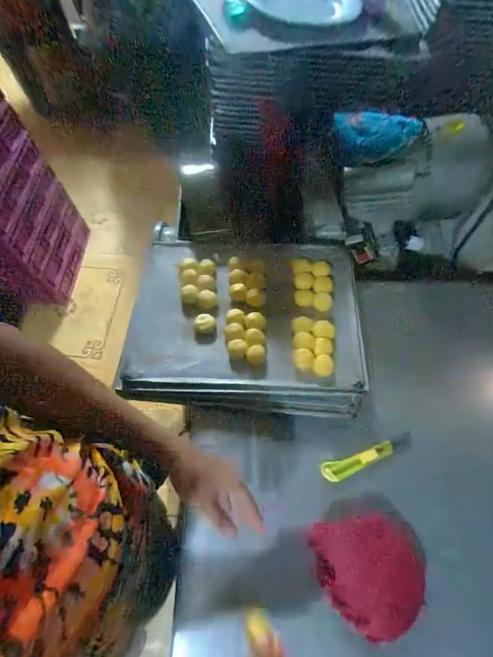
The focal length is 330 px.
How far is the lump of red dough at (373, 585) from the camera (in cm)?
51.7
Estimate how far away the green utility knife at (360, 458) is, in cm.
60.3
